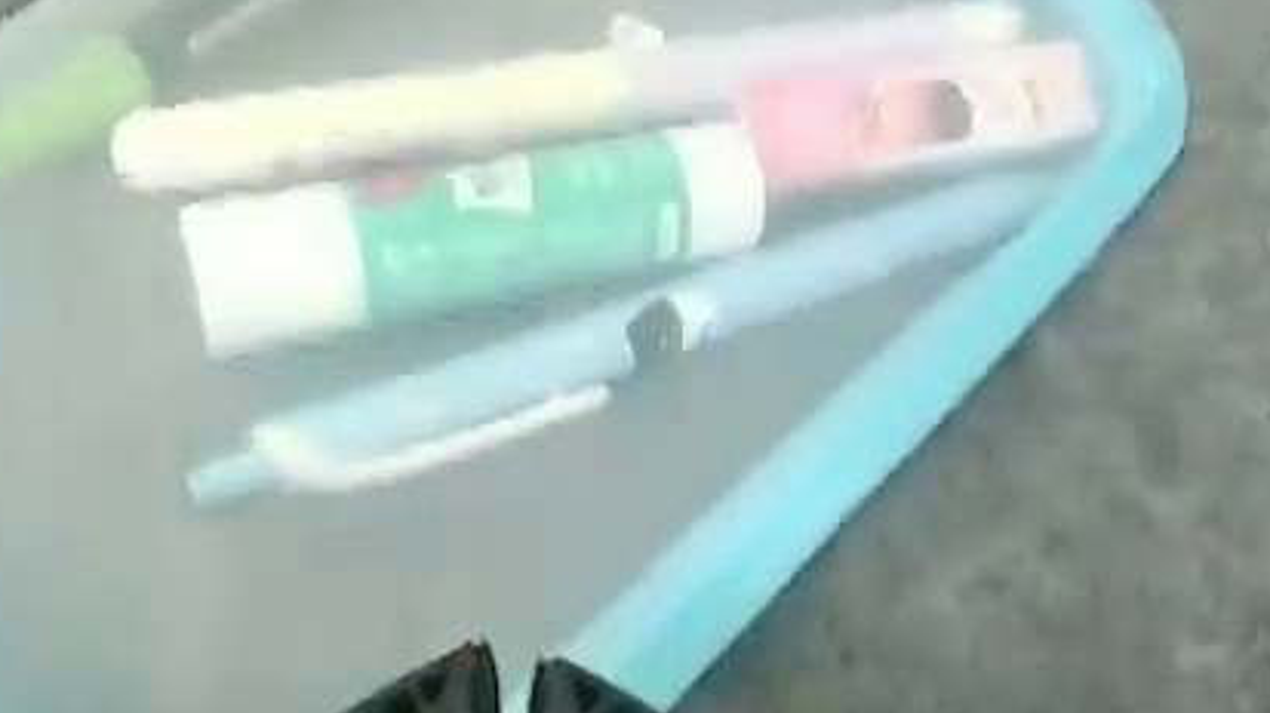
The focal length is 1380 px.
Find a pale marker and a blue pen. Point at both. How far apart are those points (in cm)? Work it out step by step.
Pale marker: pixel (413, 112), depth ~ 21.3 cm
Blue pen: pixel (625, 336), depth ~ 21.5 cm
Offset across the image ~ 4.7 cm
Depth offset = 21.5 - 21.3 = 0.2 cm
Straight-line distance = sqrt(offset across the image**2 + depth offset**2) = sqrt(4.7**2 + 0.2**2) = 4.7 cm
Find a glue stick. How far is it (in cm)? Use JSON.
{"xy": [475, 244], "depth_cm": 20.6}
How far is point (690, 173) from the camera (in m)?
0.22
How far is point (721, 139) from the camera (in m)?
0.22
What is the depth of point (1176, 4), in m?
0.25
